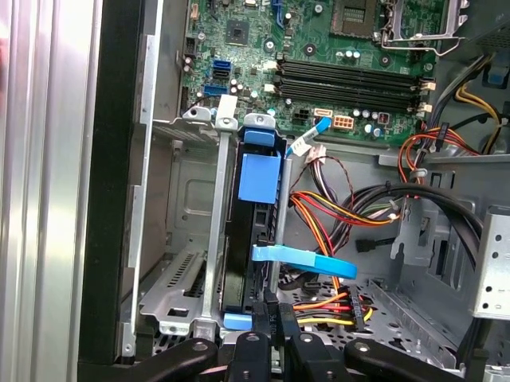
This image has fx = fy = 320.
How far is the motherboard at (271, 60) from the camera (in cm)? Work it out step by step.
Real size ≈ 24.2 cm
Edge pixels: (184, 52), (433, 77)
Size in the image = √((433 - 184)² + (77 - 52)²) = 250 px
Depth = focal length · real size / size in the image = 320 · 24.2 / 250 = 31.0 cm
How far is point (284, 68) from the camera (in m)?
0.297
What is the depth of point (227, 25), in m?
0.299
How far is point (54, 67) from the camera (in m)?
0.318
